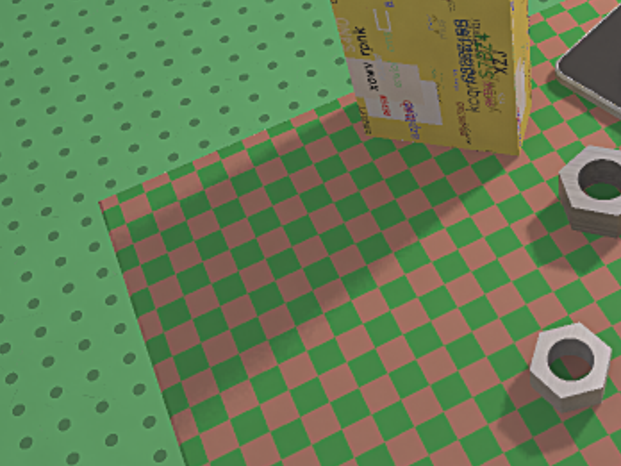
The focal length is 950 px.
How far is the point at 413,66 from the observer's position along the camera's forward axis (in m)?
0.46

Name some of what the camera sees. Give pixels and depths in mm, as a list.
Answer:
- nut (602, 172): 464 mm

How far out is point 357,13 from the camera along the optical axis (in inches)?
17.32

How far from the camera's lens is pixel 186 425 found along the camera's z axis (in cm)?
45.1

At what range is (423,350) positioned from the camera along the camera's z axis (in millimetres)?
444
